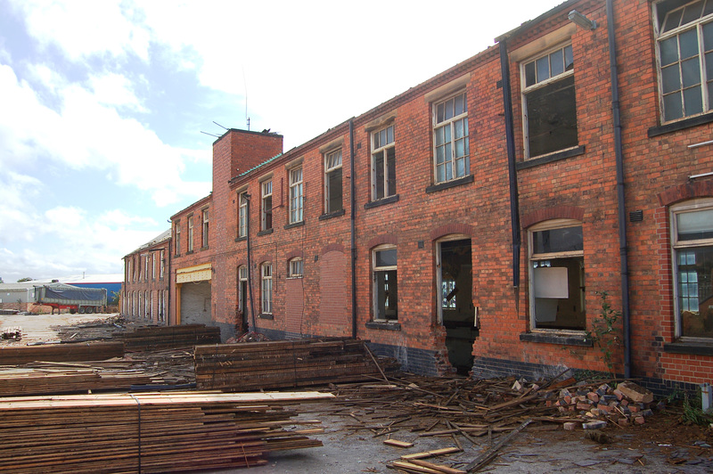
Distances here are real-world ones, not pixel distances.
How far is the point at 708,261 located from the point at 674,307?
2.53ft

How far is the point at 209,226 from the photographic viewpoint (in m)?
26.2

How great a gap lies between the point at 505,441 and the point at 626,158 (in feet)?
15.2

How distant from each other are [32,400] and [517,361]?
296 inches

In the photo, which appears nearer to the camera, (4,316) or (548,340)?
(548,340)

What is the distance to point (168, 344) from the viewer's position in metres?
18.6

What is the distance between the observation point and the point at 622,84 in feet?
27.6

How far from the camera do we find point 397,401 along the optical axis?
31.1ft

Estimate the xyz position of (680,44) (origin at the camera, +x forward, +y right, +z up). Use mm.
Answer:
(7895, 4690, 2793)

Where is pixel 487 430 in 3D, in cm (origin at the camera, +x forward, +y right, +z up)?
(716, 171, -254)

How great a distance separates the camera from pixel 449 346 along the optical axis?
15.7 m

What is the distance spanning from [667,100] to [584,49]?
1724 millimetres

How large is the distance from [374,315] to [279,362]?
3757 millimetres

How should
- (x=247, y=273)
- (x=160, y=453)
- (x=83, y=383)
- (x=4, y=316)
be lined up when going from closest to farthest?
1. (x=160, y=453)
2. (x=83, y=383)
3. (x=247, y=273)
4. (x=4, y=316)

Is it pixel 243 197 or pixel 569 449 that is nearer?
pixel 569 449

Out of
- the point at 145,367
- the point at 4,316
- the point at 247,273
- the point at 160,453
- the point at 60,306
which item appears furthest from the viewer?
the point at 60,306

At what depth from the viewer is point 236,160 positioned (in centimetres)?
2448

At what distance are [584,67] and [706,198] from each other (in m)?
2.98

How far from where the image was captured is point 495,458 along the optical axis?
240 inches

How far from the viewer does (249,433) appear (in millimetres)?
6141

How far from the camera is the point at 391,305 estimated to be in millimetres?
13930

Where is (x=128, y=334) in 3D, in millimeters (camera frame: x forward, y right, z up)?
(18406, -7685, -3294)

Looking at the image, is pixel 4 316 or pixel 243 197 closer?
pixel 243 197
